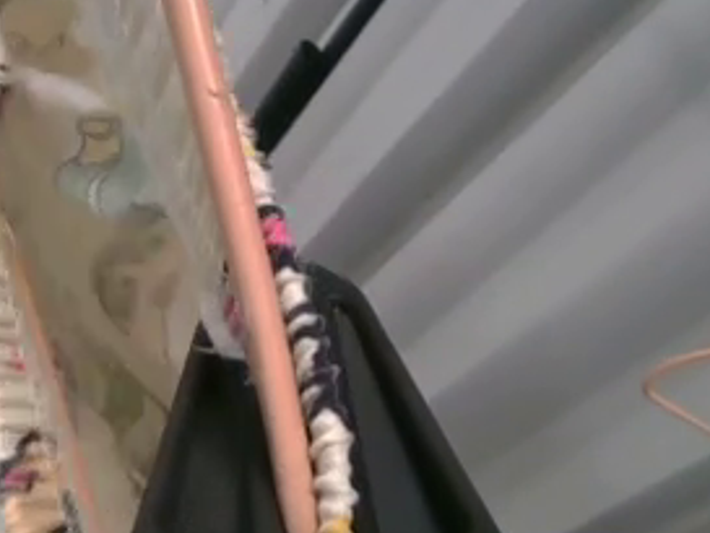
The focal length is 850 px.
(1) How far off is the surface at [446, 211] from whoever took this picture? Tell me briefly.
Solution: The depth of the surface at [446, 211] is 138.2 centimetres.
(2) Which is closer: the surface at [479, 362], the surface at [672, 500]? Answer in a sentence.
Solution: For the surface at [479, 362] versus the surface at [672, 500], closer to the camera is the surface at [672, 500].
(3) Let me know the depth of the surface at [703, 240]. Answer in a sentence.
Solution: The camera sees the surface at [703, 240] at a depth of 110.5 centimetres.
(4) Could you work out the distance between the surface at [703, 240] and the surface at [646, 219]? Answer in a sentence.
Solution: Measured point to point, the surface at [703, 240] and the surface at [646, 219] are 7.5 centimetres apart.
(5) what depth is the surface at [539, 141] at
Tell me briefly.
Solution: The depth at the surface at [539, 141] is 126.2 centimetres.
(6) Would you say the surface at [690, 513] sits under 80 centimetres away from the camera? Write 1 for yes and 0 for no.
Solution: 0
(7) distance camera the surface at [646, 219]
Answer in a sentence.
Solution: Looking through the camera, the surface at [646, 219] is about 115.1 centimetres away.
